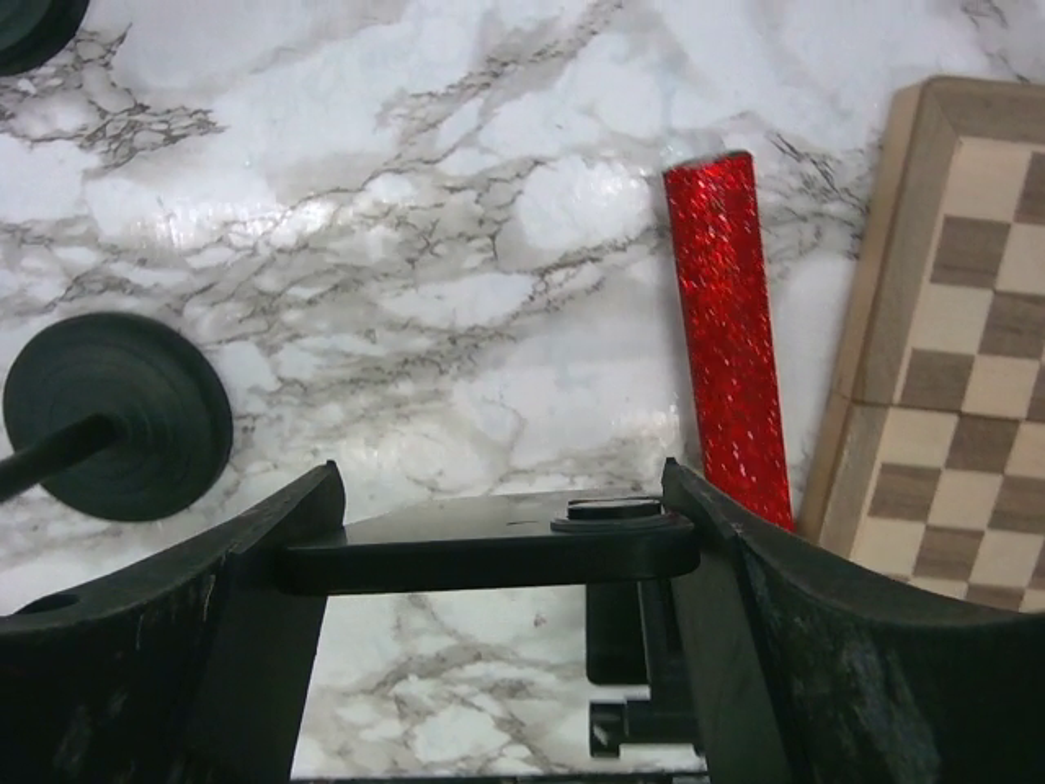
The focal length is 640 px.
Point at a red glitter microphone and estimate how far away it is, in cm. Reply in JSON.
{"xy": [712, 204], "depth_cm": 27.2}
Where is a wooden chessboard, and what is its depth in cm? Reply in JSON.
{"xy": [926, 481], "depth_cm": 31.3}
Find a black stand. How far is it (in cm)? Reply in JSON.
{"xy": [118, 417], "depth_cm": 31.8}
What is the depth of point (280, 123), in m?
0.30
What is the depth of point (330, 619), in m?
0.37
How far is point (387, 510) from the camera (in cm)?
34.8
